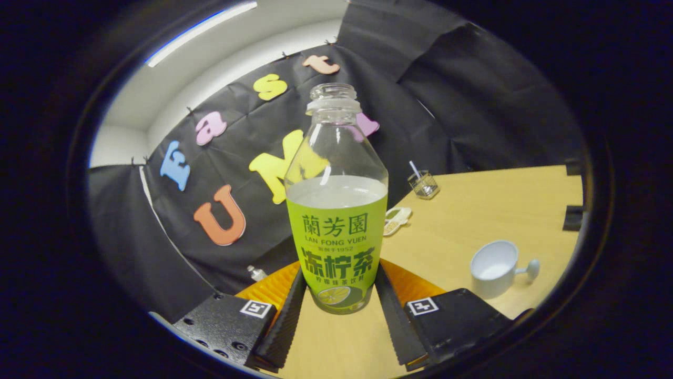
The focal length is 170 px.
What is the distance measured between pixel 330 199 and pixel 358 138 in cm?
4.2

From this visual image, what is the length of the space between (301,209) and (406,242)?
1.546ft

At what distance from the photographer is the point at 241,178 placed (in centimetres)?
73.9

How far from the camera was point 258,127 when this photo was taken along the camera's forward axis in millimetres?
762

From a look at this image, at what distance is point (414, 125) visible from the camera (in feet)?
2.73

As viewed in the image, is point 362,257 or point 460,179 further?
point 460,179

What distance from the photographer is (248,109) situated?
29.61 inches

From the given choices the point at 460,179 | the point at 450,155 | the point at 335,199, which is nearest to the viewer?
the point at 335,199

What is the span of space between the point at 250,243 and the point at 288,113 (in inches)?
31.32

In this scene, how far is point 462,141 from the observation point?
2.574ft

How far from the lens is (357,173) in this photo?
85mm

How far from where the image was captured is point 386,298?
0.276 feet

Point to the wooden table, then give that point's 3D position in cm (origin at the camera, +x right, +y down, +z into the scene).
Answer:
(483,210), at (37.5, 5.4, 32.2)

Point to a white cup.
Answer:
[494, 269]

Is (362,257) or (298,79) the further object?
(298,79)

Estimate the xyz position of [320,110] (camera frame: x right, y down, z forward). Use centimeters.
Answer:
(-1.2, -5.5, 8.7)

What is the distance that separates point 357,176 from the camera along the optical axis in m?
0.09

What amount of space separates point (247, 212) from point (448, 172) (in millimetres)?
1120

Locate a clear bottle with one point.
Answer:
(336,210)

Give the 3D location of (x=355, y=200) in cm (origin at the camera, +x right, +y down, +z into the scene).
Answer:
(0.7, 0.4, 8.2)
